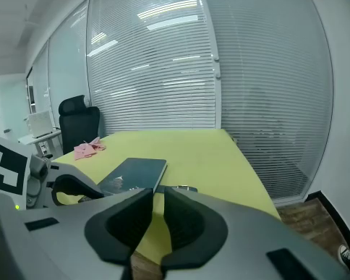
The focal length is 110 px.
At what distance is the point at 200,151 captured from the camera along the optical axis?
0.396 metres

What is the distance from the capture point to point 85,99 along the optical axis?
73.5 cm

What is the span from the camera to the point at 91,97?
0.789 meters

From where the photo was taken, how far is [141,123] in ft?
2.532

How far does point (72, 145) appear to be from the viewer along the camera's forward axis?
0.765m

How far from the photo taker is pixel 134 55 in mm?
609

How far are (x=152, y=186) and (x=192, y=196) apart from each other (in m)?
0.159

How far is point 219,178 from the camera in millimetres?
253

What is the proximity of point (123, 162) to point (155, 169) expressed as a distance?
0.121m

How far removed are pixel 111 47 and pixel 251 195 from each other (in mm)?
1141

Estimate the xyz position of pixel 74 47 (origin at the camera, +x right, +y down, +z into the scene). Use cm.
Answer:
(-104.8, -98.8, 63.0)

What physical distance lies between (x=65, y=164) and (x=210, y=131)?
0.633 metres

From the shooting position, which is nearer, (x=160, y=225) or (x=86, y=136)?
(x=160, y=225)

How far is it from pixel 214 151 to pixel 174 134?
0.273m

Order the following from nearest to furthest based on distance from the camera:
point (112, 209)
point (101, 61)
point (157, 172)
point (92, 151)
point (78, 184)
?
point (112, 209), point (78, 184), point (157, 172), point (92, 151), point (101, 61)

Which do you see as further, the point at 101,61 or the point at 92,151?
the point at 101,61

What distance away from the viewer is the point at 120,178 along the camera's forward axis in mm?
248

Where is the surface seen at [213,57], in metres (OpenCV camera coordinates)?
(0.240, -0.481, 0.531)

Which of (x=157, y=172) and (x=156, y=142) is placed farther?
(x=156, y=142)

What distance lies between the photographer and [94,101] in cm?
79.6

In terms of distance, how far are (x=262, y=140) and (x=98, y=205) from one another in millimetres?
888

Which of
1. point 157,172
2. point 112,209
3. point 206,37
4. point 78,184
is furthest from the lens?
point 206,37

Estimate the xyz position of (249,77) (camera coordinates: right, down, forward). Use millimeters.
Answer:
(468, -369, 550)
